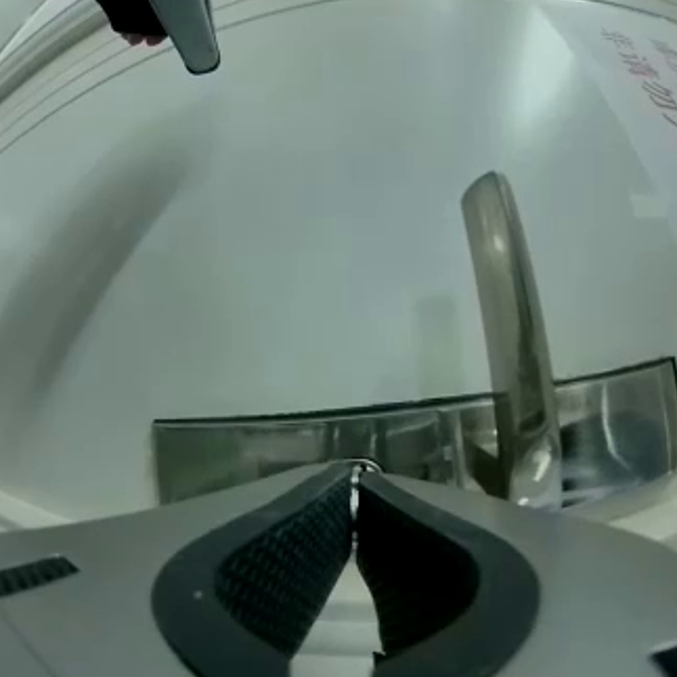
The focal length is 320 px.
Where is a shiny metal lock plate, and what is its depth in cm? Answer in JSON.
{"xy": [325, 439], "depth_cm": 15.9}
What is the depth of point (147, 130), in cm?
24.8
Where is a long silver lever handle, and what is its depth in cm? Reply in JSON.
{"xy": [504, 328], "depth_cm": 10.7}
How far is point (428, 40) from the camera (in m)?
0.240
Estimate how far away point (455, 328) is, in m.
0.175
